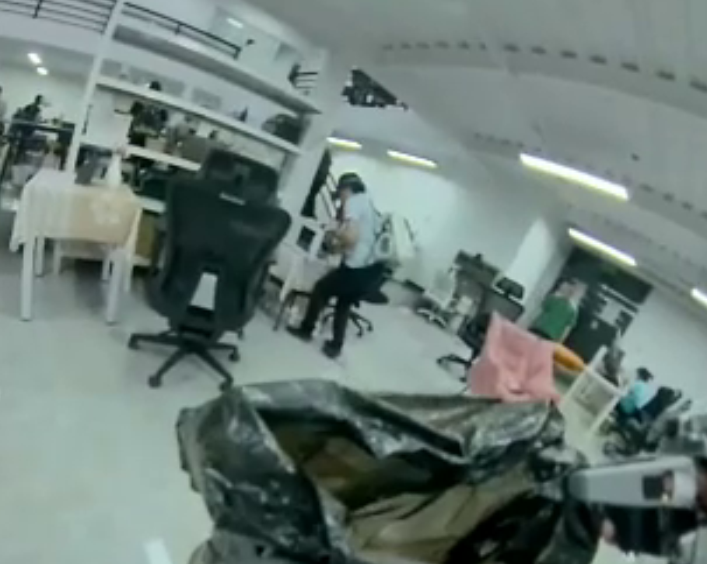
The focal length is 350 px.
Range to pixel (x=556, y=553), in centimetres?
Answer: 17.6 cm.
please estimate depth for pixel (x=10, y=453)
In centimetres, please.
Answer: 79.6 cm.
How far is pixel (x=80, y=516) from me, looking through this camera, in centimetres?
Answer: 73.6 cm.
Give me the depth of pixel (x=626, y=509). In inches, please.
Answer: 7.7 in.
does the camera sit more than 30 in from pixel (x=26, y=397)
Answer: Yes.
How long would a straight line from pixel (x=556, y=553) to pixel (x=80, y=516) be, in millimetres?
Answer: 1256 mm.
